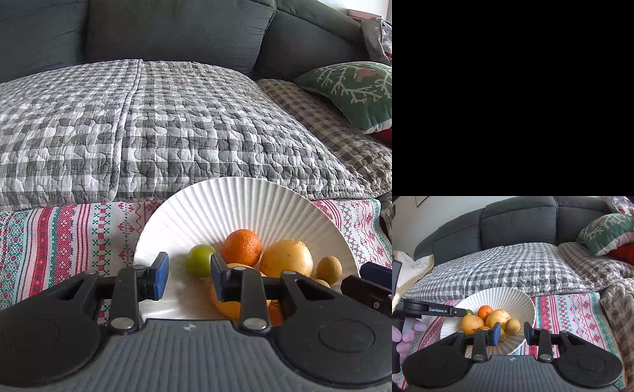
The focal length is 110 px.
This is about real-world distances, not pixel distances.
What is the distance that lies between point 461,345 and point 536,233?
0.725 m

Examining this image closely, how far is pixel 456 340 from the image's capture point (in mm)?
72

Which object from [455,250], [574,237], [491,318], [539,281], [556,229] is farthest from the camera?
[455,250]

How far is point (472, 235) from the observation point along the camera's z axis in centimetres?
75.8

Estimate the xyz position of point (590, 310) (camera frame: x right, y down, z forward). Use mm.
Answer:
(172, 27, 203)

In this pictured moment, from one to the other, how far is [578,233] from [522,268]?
0.533 metres

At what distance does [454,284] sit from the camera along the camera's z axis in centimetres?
36.1

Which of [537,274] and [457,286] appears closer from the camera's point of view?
[537,274]

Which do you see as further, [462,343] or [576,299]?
[576,299]

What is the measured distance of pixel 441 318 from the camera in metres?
0.302

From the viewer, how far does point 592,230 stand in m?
0.285

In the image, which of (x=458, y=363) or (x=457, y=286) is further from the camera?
(x=457, y=286)

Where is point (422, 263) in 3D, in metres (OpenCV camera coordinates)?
(-0.950, -0.367, 0.866)

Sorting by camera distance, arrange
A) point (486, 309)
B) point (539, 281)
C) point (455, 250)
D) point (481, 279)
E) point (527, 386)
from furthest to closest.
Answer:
point (455, 250) > point (481, 279) > point (539, 281) > point (486, 309) > point (527, 386)

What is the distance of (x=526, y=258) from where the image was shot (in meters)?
0.389

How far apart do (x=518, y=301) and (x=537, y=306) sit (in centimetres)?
4.5

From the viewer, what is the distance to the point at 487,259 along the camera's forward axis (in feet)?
1.610

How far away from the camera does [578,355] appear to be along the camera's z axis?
0.051 m

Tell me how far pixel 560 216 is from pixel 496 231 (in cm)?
45.4

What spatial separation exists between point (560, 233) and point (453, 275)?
65.9 centimetres

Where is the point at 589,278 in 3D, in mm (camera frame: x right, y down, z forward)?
(209, -54, 246)

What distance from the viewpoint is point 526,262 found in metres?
0.353

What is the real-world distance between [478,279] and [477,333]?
28.9 cm
